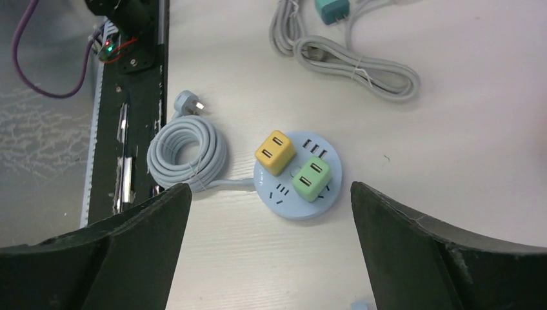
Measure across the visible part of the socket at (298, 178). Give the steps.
Real span ≈ 10.6 cm
Edges: (268, 207), (333, 147)
Apparent span = sqrt((333 - 268)^2 + (207 - 147)^2) = 88 px
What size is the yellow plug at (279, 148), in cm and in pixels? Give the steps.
Real span ≈ 4.2 cm
Edges: (263, 167), (289, 138)
Apparent span = sqrt((289 - 263)^2 + (167 - 138)^2) = 39 px
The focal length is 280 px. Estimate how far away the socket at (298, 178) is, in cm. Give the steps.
Depth = focal length * real span / apparent span = 280 * 10.6 / 88 = 33.7 cm
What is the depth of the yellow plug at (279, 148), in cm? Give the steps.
Depth = focal length * real span / apparent span = 280 * 4.2 / 39 = 30.2 cm
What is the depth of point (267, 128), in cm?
39.7
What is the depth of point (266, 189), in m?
0.34
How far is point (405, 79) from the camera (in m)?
0.37
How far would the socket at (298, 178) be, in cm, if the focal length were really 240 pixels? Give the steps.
Depth = focal length * real span / apparent span = 240 * 10.6 / 88 = 28.9 cm
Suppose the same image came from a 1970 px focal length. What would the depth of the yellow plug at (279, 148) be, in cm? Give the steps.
Depth = focal length * real span / apparent span = 1970 * 4.2 / 39 = 212.2 cm
